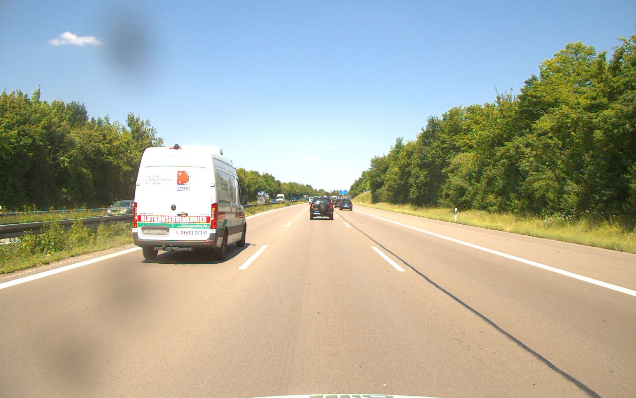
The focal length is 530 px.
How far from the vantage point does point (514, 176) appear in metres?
37.7

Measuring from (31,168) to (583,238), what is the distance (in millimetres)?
52755

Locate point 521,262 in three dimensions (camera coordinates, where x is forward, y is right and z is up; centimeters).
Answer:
(1342, 497, -160)

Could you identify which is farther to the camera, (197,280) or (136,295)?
(197,280)

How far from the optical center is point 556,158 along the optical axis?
106 ft

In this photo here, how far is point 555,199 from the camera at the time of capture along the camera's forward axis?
30.2 m

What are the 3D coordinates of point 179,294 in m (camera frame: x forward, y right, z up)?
(8.49, -2.28, -1.49)

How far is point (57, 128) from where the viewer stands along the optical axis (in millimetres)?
60619

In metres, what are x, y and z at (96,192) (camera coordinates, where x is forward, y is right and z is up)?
(71.48, -30.26, 0.41)

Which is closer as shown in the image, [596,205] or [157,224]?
[157,224]

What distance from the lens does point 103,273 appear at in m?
10.7

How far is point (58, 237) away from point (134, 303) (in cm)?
771

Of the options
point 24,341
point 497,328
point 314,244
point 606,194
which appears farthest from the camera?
point 606,194

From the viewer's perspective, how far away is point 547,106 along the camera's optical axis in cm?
3508

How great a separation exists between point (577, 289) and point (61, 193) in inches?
2444

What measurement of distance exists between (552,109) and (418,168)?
37.9 metres

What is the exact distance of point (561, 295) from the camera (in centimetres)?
882

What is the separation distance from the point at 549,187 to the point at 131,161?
63.0 metres

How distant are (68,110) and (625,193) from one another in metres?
73.0

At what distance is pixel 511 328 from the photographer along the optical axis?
21.3 feet

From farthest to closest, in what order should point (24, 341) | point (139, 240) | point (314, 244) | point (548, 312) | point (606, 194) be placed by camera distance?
point (606, 194) > point (314, 244) > point (139, 240) > point (548, 312) > point (24, 341)

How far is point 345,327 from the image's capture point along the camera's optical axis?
641cm

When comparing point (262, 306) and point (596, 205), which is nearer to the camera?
point (262, 306)
